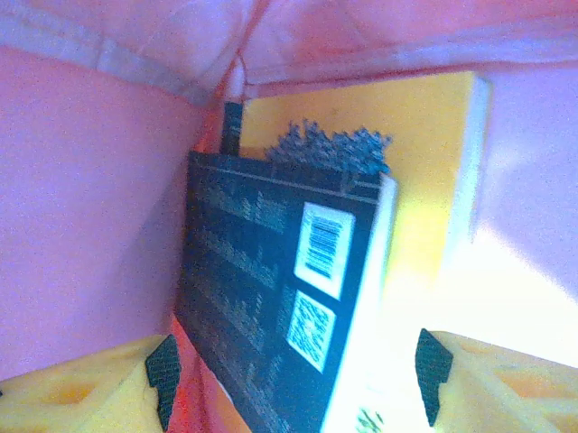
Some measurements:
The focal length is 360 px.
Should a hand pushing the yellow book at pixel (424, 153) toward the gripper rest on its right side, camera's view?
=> yes
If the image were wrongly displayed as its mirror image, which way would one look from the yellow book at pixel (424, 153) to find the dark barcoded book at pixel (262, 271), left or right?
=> right
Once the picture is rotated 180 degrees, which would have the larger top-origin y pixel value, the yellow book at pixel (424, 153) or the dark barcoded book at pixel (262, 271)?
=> the yellow book
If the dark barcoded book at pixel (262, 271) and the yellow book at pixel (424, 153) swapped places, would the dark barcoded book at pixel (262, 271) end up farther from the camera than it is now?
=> no
